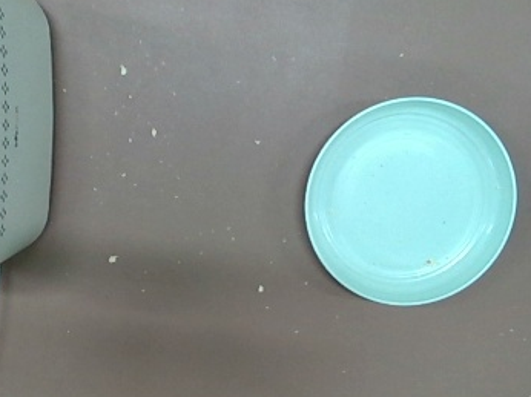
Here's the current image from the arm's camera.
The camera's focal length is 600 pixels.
Question: If you stood in front of the camera facing into its lens, which hand would be on the side of the toaster: left or right?
Answer: right

Question: Would the pale green plate at (408, 201) be on the right or left hand side of a person looking over the camera's shoulder?
Answer: right

